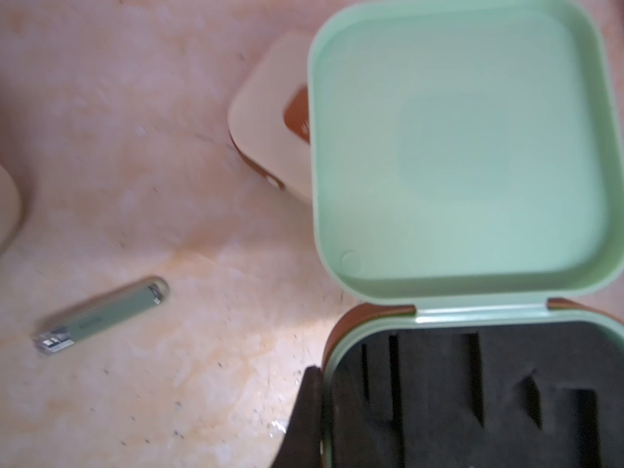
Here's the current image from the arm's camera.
<question>Which is closer to the camera if you compare the spot at pixel (158, 97) and the spot at pixel (316, 368)? Answer in a sentence.</question>
<answer>That's the spot at pixel (316, 368).</answer>
<question>The spot at pixel (374, 258) or the spot at pixel (181, 420), farther from camera? Tell me briefly.</question>
<answer>Looks like the spot at pixel (181, 420).</answer>
<question>Give an estimate of the distance between the spot at pixel (431, 380) and the spot at pixel (190, 449). Tell me briefly.</question>
<answer>Roughly 20.3 cm.</answer>
